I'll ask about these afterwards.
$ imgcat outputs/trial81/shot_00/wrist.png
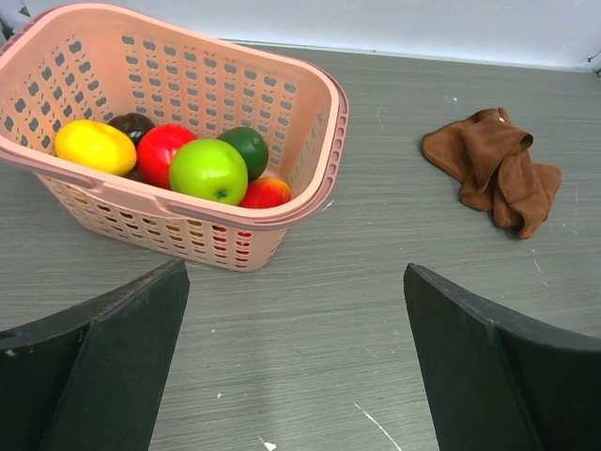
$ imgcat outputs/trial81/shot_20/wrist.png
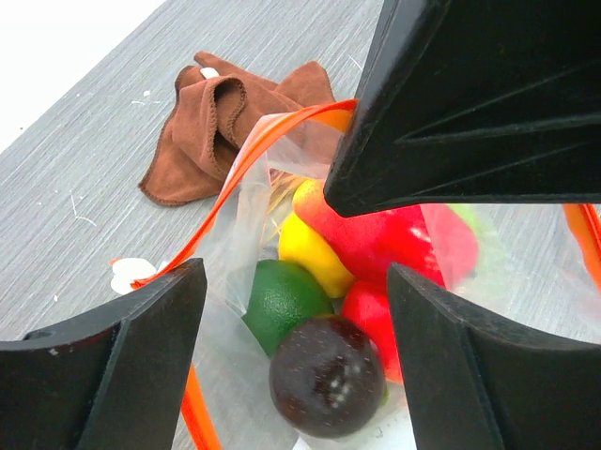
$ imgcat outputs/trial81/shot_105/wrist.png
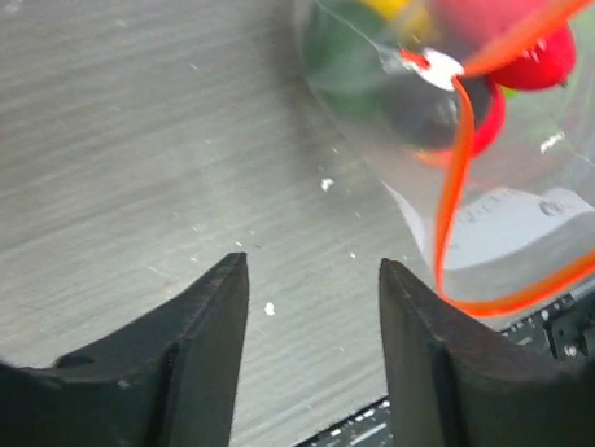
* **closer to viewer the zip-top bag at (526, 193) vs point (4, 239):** Point (4, 239).
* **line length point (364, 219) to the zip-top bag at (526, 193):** 0.171 metres.
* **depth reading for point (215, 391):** 0.095 metres.
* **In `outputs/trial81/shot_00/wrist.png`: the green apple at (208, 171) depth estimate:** 0.350 metres.
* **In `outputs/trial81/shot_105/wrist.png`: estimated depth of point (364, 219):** 0.416 metres.
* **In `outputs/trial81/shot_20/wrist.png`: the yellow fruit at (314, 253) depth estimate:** 0.258 metres.
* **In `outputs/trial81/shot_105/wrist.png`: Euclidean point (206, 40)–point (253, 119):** 0.064 metres.
